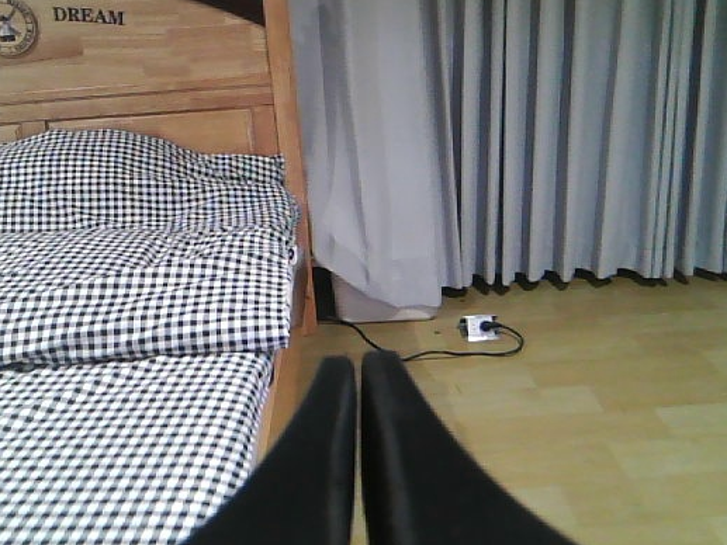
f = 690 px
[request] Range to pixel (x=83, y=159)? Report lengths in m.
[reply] 1.807 m
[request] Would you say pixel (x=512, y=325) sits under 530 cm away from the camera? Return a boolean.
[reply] true
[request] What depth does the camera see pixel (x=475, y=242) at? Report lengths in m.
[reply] 2.410 m
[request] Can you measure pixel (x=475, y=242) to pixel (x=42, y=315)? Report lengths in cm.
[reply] 155.9 cm
